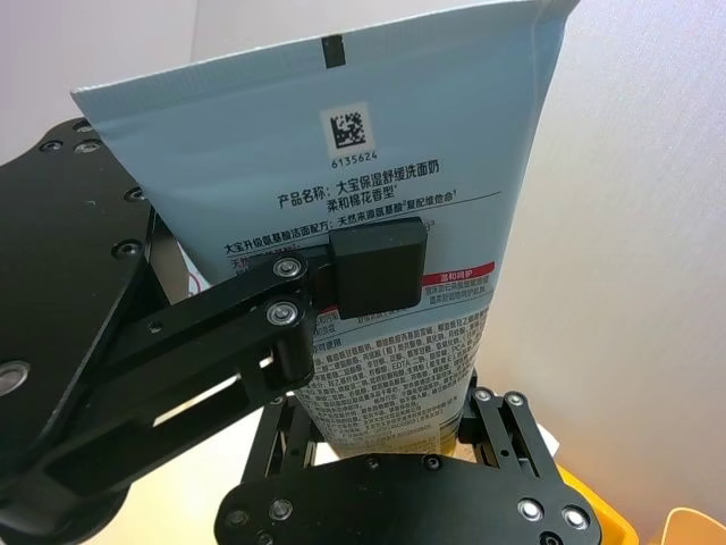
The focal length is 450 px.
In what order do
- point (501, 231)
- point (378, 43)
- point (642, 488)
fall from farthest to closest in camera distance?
point (642, 488) → point (501, 231) → point (378, 43)

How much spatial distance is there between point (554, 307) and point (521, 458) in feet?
0.905

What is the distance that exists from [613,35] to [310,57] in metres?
0.342

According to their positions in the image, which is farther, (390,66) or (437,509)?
(437,509)

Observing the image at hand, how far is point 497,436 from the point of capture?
0.135m

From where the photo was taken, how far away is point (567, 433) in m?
0.395

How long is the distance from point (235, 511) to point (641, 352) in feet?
1.125

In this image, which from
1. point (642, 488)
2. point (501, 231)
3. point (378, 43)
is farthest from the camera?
point (642, 488)

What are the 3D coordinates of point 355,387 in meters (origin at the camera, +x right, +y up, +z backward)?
(-0.002, -0.029, -0.114)

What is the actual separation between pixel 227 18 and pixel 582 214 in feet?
1.692

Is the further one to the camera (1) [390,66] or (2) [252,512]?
(2) [252,512]

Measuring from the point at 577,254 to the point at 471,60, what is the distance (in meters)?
0.331

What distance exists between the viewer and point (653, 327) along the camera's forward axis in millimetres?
337

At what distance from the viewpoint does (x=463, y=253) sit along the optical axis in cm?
9.5

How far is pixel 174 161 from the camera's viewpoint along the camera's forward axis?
7.1cm

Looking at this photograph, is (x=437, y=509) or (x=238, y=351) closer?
(x=238, y=351)

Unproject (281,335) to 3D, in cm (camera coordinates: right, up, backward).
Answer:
(-1.3, -1.0, -7.0)

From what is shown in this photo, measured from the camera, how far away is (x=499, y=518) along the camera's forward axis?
0.106 metres

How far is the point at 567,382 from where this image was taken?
387 mm

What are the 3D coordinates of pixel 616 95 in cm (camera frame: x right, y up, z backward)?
(18.4, 12.9, -32.3)

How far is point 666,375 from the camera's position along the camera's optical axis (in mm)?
337

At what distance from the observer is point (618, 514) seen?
370 millimetres

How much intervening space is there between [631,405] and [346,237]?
36.8 cm
